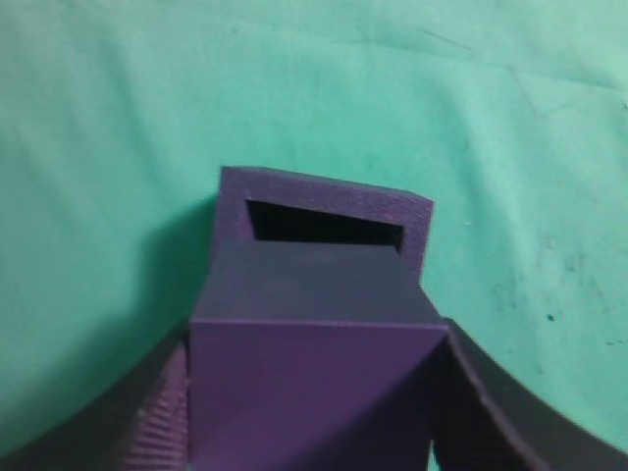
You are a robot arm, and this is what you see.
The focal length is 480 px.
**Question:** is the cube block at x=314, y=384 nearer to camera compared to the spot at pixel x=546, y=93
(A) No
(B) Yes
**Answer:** (B) Yes

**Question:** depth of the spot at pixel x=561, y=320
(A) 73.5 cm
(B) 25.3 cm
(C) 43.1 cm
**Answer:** (B) 25.3 cm

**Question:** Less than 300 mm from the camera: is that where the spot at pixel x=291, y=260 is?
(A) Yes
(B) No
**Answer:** (A) Yes

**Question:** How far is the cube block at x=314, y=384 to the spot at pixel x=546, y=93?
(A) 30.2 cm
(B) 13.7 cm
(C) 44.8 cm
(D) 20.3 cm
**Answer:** (D) 20.3 cm

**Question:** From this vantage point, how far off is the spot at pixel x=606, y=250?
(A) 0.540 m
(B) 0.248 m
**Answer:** (B) 0.248 m

